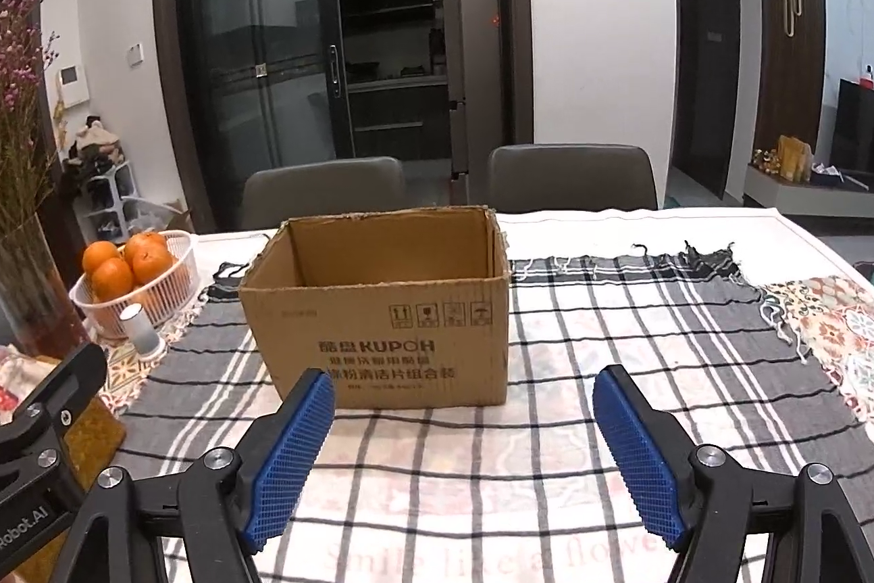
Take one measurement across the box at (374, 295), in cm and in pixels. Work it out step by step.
Physical size ~ 20.5 cm
Edges: (370, 213), (380, 407)
Apparent size = sqrt((380 - 370)**2 + (407 - 213)**2) = 194 px
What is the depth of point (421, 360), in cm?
35.7
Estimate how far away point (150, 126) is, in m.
1.433
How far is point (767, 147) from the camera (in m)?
2.204
